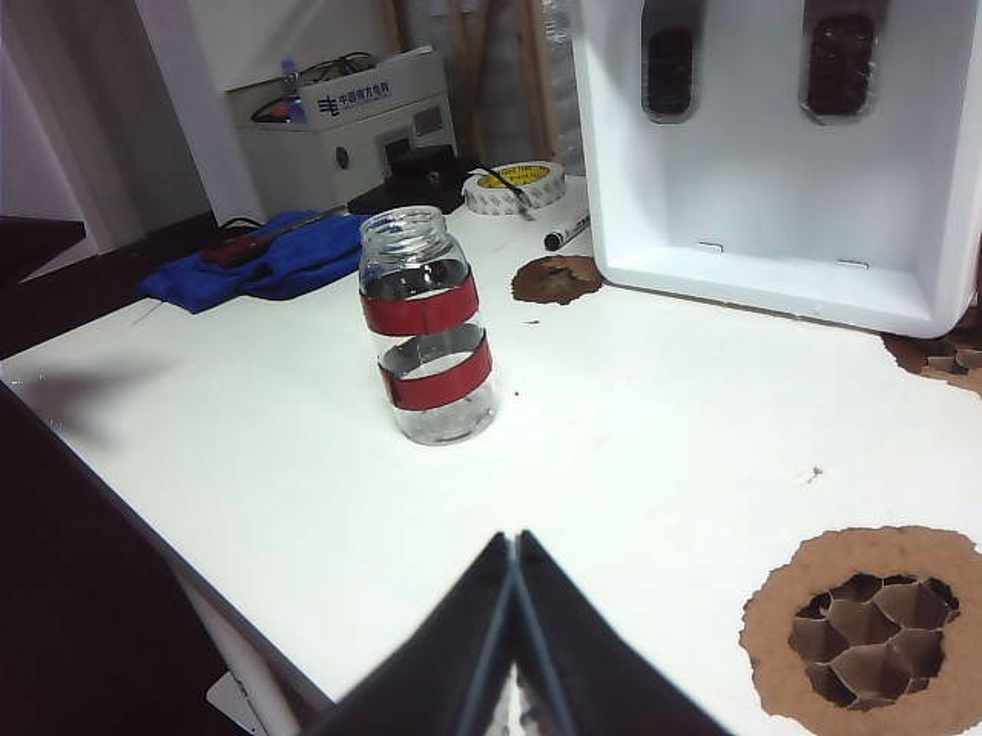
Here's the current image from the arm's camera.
Prompt: Using the wrist camera's axes, express the position of the marker at x=563, y=233 relative to the bottle at x=415, y=275 as left/right, up/down and forward/back distances. Give it in centimetres.
Response: 10.4 centimetres to the right / 7.8 centimetres up / 30.0 centimetres forward

Prompt: The tape roll is fixed in place; which horizontal direction should the blue cloth at x=312, y=256 be shifted to reach it?
Response: right

Prompt: If a person carried the blue cloth at x=312, y=256 to the bottle, would they be moving it farther from the camera or closer to the camera?
Response: closer

Prompt: Is the bottle under 3 centimetres across?
Response: nope

Prompt: camera-relative depth of the tape roll versus the bottle: closer or farther?
Response: farther

